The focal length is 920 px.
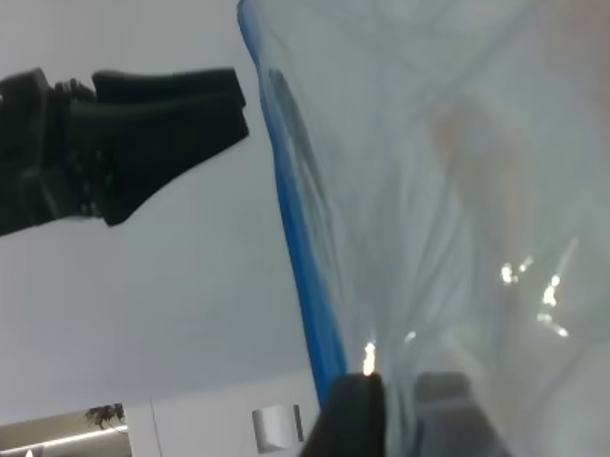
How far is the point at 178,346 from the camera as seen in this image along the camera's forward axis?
82.0 centimetres

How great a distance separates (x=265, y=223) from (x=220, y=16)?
181 millimetres

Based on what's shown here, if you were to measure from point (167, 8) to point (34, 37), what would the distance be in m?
0.10

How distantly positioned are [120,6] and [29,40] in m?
0.07

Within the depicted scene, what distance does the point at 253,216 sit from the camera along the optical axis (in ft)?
2.53

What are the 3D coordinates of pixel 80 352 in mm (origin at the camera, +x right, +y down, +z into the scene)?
(-193, 106, 815)

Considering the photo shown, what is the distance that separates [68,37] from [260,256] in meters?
0.23

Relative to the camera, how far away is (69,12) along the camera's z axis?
695mm

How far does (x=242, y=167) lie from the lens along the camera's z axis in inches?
29.55

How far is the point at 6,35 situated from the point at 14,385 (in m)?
0.31

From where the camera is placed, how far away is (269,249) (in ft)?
2.58

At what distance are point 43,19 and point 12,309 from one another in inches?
9.76

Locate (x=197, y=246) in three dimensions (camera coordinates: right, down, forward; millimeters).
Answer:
(-89, 15, 778)

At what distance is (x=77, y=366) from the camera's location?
0.82 metres

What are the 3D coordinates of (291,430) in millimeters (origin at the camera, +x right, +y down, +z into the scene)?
(-28, 429, 1982)

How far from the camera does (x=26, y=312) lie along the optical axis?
796mm

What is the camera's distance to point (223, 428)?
78.09 inches

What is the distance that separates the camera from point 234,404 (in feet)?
6.41
